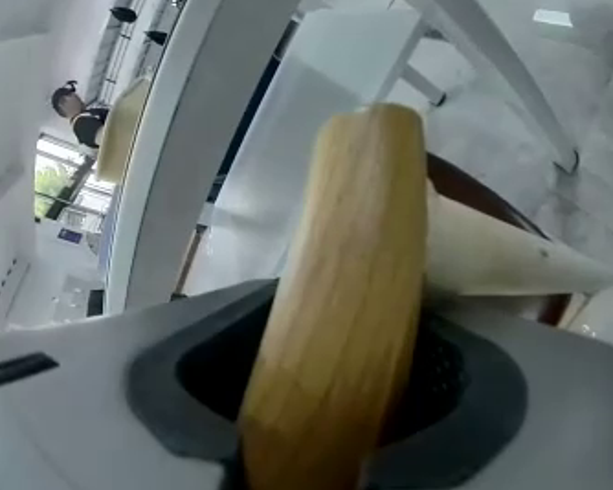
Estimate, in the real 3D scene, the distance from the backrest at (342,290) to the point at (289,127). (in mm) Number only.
437

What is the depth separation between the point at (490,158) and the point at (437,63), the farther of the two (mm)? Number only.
150

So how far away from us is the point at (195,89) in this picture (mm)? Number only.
164

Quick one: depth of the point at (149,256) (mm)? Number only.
260

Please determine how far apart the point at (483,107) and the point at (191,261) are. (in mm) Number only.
3953

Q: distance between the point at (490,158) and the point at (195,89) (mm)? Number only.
784

